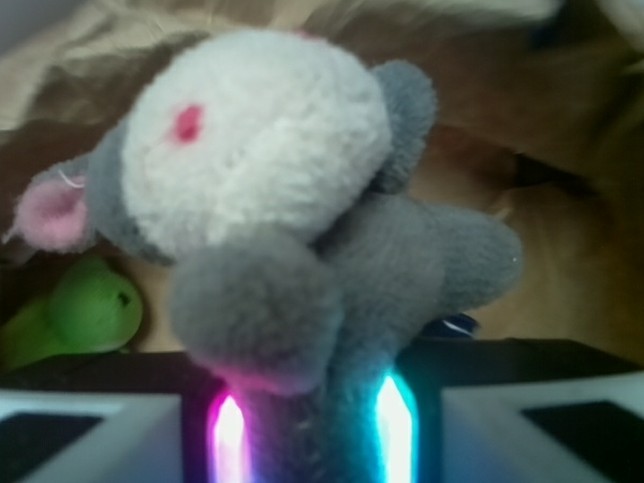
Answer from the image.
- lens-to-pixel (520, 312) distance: 160 mm
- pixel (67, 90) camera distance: 66 mm
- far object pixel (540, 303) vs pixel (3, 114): pixel (540, 303)
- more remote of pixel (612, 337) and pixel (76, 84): pixel (612, 337)
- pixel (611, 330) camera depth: 154 mm
